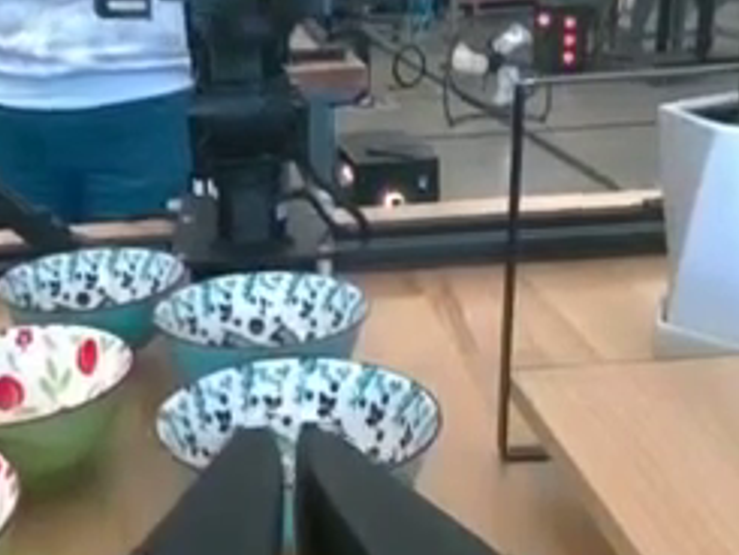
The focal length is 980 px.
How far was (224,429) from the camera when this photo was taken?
0.457m

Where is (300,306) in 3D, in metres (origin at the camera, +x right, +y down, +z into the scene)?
(-0.043, 0.017, 0.596)

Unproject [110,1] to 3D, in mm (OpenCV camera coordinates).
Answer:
(-145, -153, 545)

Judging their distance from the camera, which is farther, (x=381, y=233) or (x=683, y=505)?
(x=381, y=233)

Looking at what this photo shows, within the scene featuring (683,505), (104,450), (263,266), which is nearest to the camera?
(683,505)

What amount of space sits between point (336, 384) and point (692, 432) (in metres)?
0.151

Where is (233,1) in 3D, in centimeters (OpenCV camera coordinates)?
(-7.6, -15.0, 54.5)

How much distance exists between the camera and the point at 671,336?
60.0 centimetres

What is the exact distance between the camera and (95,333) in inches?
20.35

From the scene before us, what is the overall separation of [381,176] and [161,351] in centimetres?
215.4

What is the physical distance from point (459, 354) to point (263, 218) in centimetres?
19.0

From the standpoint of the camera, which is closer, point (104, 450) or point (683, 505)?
point (683, 505)

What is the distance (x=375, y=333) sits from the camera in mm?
651

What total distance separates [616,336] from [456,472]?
0.196m

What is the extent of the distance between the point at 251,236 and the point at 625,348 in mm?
266

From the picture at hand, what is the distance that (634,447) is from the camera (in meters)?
0.416

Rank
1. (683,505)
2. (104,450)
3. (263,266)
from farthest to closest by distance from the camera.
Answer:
(263,266)
(104,450)
(683,505)

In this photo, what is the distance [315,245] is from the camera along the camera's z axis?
74.0 centimetres

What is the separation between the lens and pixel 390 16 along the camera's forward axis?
581 mm

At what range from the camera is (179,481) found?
18.55 inches

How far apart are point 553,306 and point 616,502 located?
1.075 feet

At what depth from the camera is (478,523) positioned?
44.1 cm
